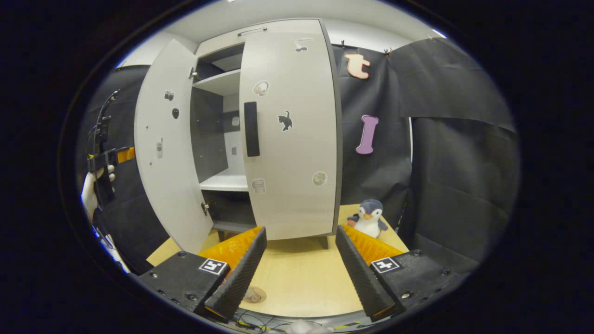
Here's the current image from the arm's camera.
Compare the depth of the point at (249, 173) and the point at (379, 68); which is closer to the camera?
the point at (249, 173)
Compare the depth of the point at (310, 185) and the point at (334, 249); which is closer to the camera?
the point at (310, 185)
Quick one: depth of the point at (270, 206)? Roughly is fine.
17 inches
